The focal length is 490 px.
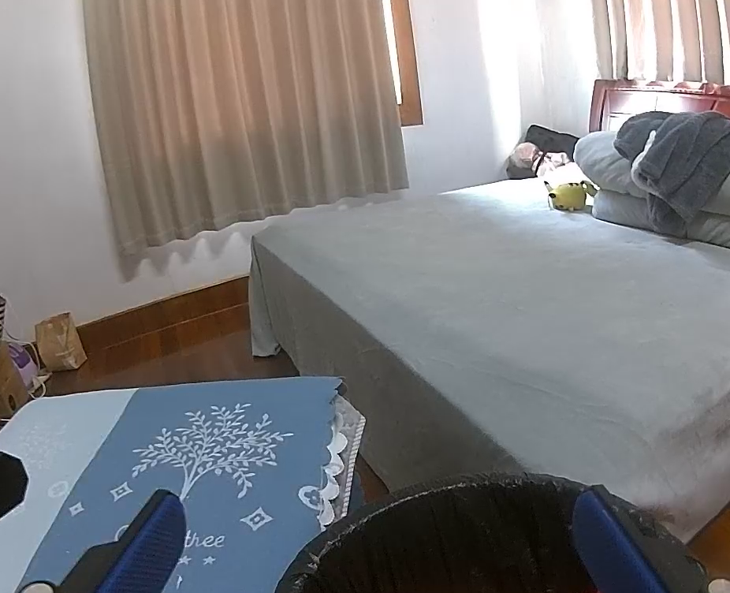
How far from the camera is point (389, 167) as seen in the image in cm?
256.2

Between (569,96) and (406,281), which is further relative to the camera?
(569,96)

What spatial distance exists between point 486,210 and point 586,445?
139.8 centimetres

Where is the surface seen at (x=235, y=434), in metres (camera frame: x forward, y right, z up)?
(0.571, -0.163, -0.169)

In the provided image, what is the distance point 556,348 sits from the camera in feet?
2.44

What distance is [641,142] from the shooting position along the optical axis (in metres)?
1.31

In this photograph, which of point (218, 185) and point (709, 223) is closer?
point (709, 223)

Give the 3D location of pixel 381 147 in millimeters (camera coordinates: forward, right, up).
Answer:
(2515, 82, 801)

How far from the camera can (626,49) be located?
2.21 meters

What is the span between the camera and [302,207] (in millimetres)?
2460

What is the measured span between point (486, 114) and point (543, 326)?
243.0 cm

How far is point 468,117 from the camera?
2833 mm

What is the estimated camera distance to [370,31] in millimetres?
2315

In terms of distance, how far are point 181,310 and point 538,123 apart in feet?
8.42

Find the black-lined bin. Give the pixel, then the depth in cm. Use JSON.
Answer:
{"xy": [300, 573], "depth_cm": 34.0}

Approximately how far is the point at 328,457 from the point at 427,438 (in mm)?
330

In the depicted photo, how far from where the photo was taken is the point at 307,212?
2477 millimetres

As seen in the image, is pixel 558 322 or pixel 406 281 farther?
pixel 406 281
